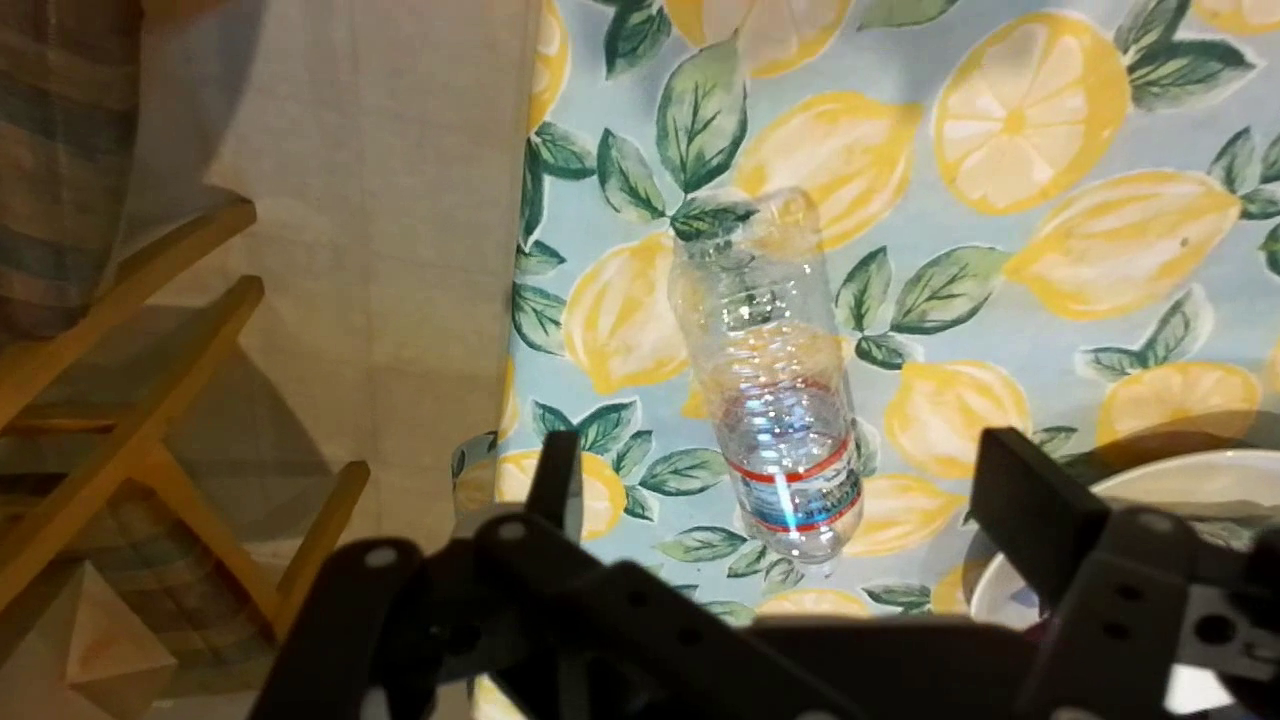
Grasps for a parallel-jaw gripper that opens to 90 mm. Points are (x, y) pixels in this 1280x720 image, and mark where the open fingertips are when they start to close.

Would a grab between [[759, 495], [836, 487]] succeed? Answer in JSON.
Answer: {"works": false, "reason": "too_narrow"}

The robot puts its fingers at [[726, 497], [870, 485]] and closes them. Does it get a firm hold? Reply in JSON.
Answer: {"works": true}

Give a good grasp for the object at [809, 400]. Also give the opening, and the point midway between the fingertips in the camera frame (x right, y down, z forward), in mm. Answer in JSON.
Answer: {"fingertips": [[709, 480], [874, 427]], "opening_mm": 86, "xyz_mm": [72, 44, 366]}

